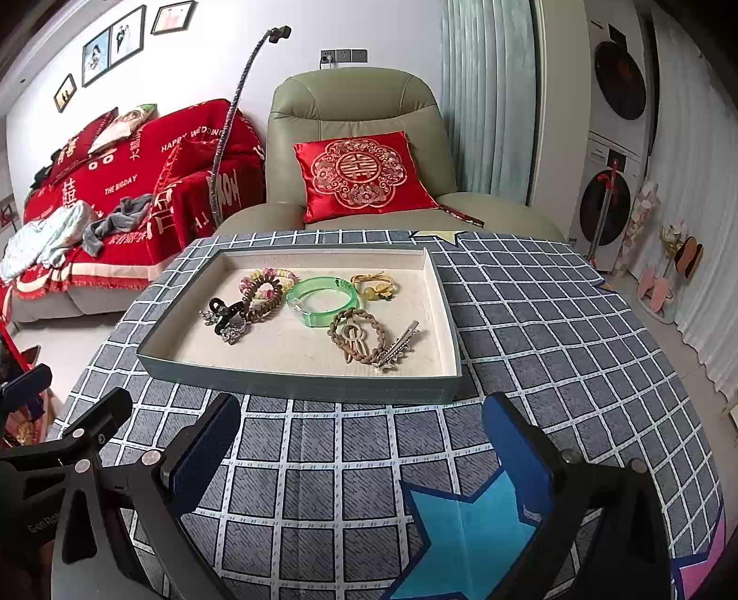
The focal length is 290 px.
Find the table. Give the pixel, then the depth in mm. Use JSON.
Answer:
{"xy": [578, 332], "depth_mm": 275}

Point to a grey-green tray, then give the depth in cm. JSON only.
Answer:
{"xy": [293, 385], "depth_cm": 20.1}

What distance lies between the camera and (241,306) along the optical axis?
282 millimetres

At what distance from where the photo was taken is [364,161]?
0.87 meters

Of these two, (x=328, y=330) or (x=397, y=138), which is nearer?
(x=328, y=330)

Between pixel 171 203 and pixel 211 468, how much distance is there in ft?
3.02

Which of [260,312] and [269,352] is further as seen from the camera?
[260,312]

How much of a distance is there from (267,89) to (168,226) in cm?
107.1

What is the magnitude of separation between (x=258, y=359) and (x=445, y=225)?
0.62 m

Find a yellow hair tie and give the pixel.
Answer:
[374,283]

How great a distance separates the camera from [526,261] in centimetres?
40.9

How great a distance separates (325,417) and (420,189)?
84.0 cm

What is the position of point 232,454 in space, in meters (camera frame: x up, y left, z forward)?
(-0.113, 0.100, 0.171)

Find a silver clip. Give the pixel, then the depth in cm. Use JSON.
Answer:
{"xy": [398, 343], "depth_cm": 25.3}

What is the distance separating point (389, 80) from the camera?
96.6 cm

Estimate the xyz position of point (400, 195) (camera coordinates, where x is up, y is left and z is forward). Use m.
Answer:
(0.324, -0.099, 0.849)

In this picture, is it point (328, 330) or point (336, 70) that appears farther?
point (336, 70)

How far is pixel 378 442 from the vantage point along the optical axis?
0.19 m

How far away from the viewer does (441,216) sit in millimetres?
781

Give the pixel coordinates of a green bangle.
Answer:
(322, 301)

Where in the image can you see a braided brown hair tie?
[359,336]

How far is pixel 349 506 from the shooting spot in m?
0.15

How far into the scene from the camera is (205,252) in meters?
0.45
